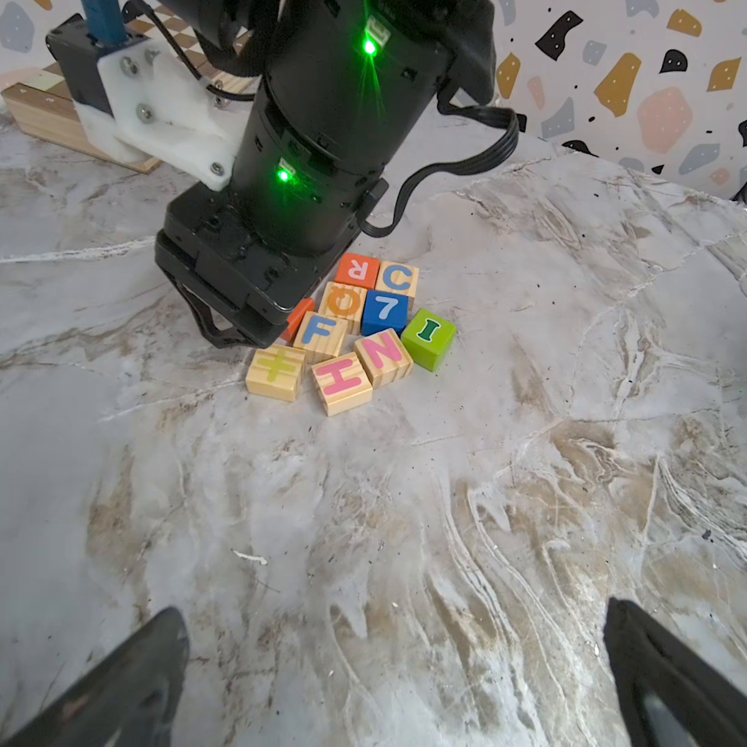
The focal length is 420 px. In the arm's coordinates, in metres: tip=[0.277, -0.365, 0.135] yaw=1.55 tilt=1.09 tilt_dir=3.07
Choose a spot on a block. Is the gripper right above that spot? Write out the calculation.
Block: pixel (429, 333)
Going straight down, the gripper lands at: (371, 669)
Error right in the image ≈ 0.031 m
Error up in the image ≈ 0.178 m
Image right, in the arm's axes = (cos(yaw), sin(yaw)) = (cos(1.55), sin(1.55)) = (0.021, 1.000)
Image up, in the arm's axes = (-sin(yaw), cos(yaw)) = (-1.000, 0.021)
Move = error right · image right + error up · image up = 0.031 · (0.021, 1.000) + 0.178 · (-1.000, 0.021) = (-0.177, 0.035) m
Target = tip + move = (0.277, -0.365) + (-0.177, 0.035) = (0.100, -0.330) m
Distance to move = √((-0.177)² + 0.035²) = 0.180 m
Lined up (within 0.02 m)? 0.180 ≥ 0.02, so no
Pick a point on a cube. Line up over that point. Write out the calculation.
Cube: pixel (276, 369)
Going straight down, the gripper lands at: (371, 669)
Error right in the image ≈ -0.065 m
Error up in the image ≈ 0.145 m
Image right, in the arm's axes = (cos(yaw), sin(yaw)) = (cos(1.55), sin(1.55)) = (0.021, 1.000)
Image up, in the arm's axes = (-sin(yaw), cos(yaw)) = (-1.000, 0.021)
Move = error right · image right + error up · image up = -0.065 · (0.021, 1.000) + 0.145 · (-1.000, 0.021) = (-0.146, -0.062) m
Target = tip + move = (0.277, -0.365) + (-0.146, -0.062) = (0.131, -0.427) m
Distance to move = √((-0.146)² + (-0.062)²) = 0.159 m
Lined up before the move (within 0.02 m)? 0.159 ≥ 0.02, so no
